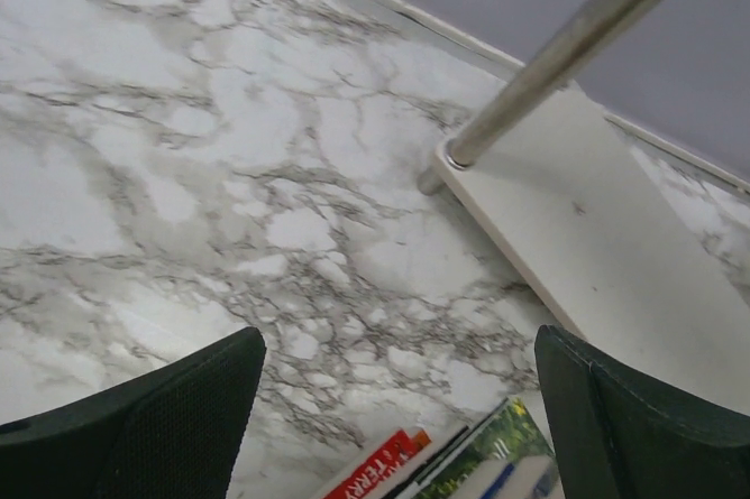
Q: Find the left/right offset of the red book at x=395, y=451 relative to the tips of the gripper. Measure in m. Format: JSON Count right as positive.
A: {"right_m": -0.011}
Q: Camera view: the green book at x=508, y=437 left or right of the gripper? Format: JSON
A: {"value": "right"}
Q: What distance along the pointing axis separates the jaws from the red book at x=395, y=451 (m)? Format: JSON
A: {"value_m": 0.043}
